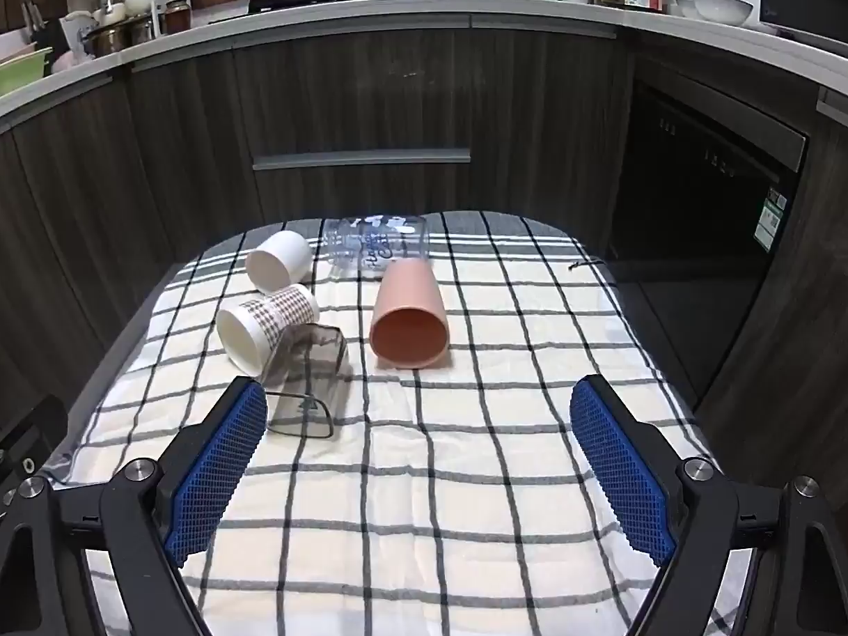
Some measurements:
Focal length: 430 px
If the goal is to get the patterned paper cup located at <250, 327> nearer the photo's vertical midline, should I tap its left or right side?
left

Moving the patterned paper cup located at <250, 327> away from the photo's centre by pushing: which side is the pusher on, left or right?
right

Trading the positions of the pink cup located at <409, 334> and the white cup located at <278, 261>, which of them, the pink cup located at <409, 334> or the white cup located at <278, 261>, moves to the right?
the white cup

If this shot were printed on clear film and looked at from the front, would the white cup located at <278, 261> appear on the left or right of the pink cup located at <409, 334>?
left

